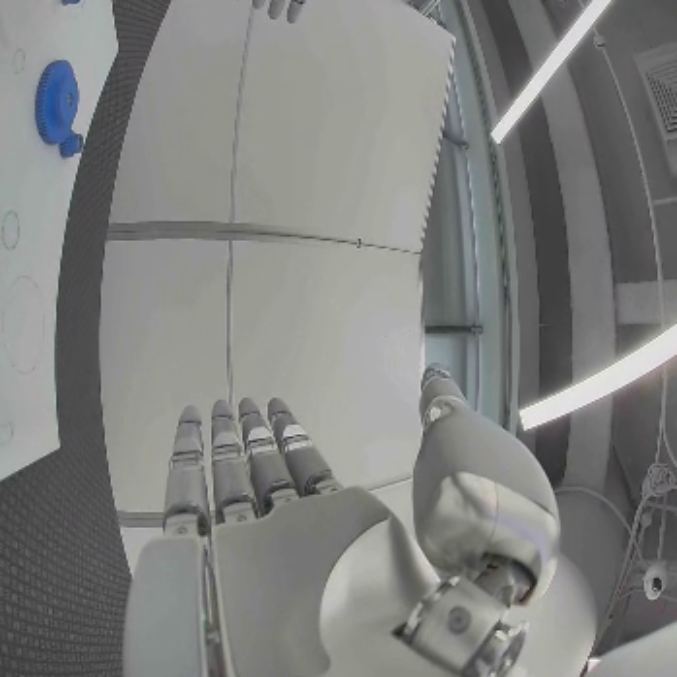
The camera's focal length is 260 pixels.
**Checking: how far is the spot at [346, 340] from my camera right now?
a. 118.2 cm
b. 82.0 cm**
a

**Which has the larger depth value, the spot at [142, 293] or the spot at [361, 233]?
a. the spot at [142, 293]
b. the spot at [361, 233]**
b

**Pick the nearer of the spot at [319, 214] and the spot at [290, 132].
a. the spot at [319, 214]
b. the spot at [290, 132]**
b

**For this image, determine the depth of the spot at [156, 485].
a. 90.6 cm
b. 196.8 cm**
a

